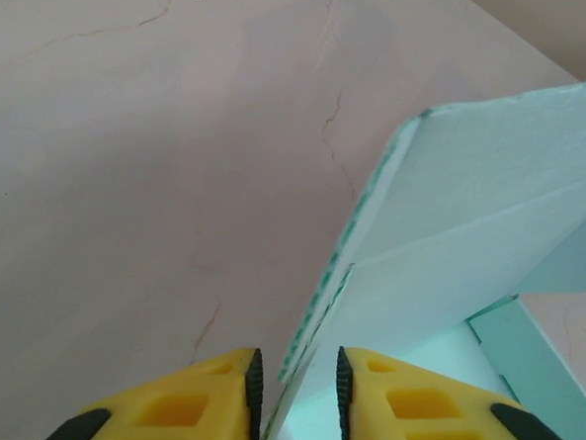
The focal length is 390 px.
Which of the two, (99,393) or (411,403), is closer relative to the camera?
(411,403)

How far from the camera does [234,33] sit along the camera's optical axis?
0.350m

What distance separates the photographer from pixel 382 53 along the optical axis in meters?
0.420

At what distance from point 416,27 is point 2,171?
469 millimetres

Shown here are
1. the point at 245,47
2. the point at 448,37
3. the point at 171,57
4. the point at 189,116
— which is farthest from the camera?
the point at 448,37

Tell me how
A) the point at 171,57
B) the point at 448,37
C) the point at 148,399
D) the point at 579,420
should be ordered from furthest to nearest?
the point at 448,37 → the point at 171,57 → the point at 579,420 → the point at 148,399

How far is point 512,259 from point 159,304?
6.71 inches

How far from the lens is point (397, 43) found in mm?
445

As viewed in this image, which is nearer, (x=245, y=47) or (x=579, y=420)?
(x=579, y=420)

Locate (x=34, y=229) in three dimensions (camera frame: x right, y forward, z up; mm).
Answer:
(-135, 201, -5)

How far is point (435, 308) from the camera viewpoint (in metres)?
0.170

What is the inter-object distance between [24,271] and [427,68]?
0.424m

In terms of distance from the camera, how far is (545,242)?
0.575ft

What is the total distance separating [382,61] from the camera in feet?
1.349

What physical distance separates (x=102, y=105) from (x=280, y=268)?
0.161 m

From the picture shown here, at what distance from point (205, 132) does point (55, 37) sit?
0.127 metres

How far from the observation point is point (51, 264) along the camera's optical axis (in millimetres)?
195

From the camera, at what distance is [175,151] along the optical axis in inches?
10.15

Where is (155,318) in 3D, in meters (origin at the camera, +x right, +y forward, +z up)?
(-0.070, 0.198, -0.050)

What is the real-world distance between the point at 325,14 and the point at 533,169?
38.7 centimetres

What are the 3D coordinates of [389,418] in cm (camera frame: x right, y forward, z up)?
(1.5, 6.1, -3.1)

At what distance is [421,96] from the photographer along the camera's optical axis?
401 millimetres
